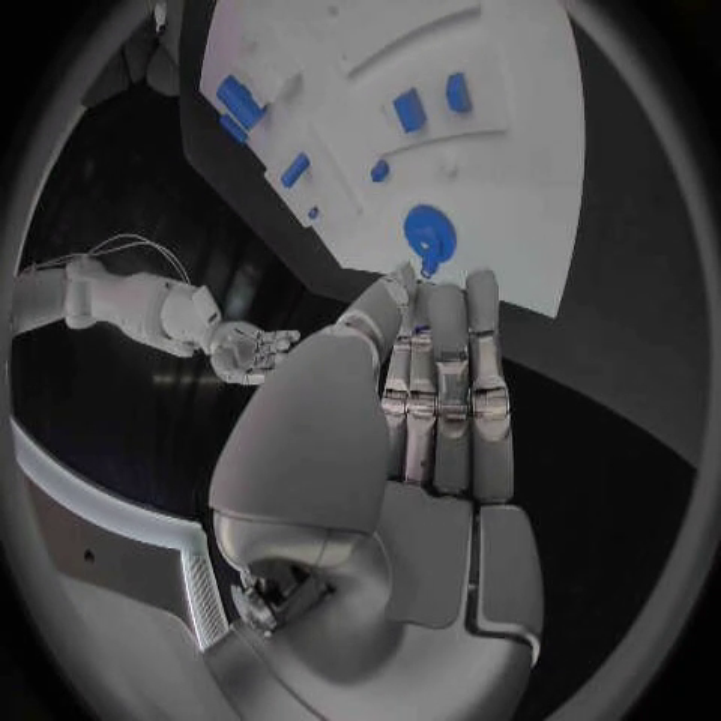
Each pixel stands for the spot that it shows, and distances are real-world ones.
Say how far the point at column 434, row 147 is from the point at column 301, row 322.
104.0 centimeters.
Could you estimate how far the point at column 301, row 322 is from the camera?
108.4 centimeters.
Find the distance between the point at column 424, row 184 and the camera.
16.0 centimeters.
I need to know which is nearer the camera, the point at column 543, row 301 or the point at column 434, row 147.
The point at column 434, row 147.
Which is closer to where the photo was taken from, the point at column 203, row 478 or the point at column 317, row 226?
The point at column 317, row 226.
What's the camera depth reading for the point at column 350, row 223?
27.5 centimeters.
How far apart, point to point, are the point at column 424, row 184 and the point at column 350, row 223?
14.2 centimeters.
